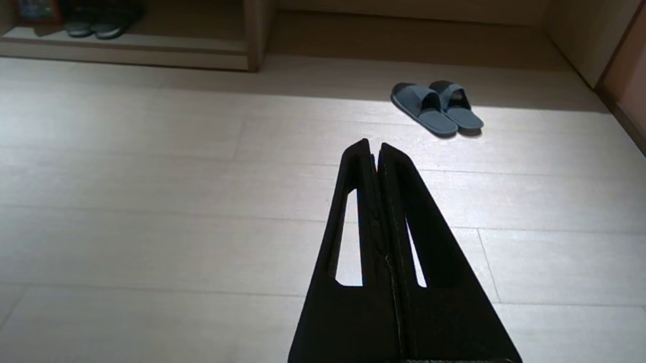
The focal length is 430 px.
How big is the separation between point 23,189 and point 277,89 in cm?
72.2

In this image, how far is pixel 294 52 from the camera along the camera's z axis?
1.541 metres

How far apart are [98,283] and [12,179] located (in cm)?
41.0

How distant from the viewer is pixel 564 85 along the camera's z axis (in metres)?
1.450

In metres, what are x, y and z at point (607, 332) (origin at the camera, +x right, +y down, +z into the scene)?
(0.549, 0.292, 0.795)

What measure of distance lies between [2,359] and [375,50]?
4.459 feet

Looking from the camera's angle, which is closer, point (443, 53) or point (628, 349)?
point (628, 349)

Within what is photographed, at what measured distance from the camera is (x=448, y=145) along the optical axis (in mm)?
1192

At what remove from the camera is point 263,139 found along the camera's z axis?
3.852ft

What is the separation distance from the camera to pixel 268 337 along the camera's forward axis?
2.527 ft

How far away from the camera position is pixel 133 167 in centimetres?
107.6

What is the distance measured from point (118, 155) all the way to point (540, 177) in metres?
1.105

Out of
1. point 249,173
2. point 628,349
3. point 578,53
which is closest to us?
point 628,349

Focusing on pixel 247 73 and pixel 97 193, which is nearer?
pixel 97 193

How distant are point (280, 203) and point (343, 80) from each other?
587 mm

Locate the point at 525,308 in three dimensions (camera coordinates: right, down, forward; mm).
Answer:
(400, 252, 827)

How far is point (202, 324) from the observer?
783mm

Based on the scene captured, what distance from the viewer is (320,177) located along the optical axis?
1.078 meters

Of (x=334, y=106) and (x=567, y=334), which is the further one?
(x=334, y=106)

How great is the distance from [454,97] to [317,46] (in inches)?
22.44

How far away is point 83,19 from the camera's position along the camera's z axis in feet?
4.665

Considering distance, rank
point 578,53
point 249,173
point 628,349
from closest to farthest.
point 628,349 → point 249,173 → point 578,53

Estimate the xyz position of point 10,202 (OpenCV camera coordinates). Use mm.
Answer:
(-701, 47, 979)
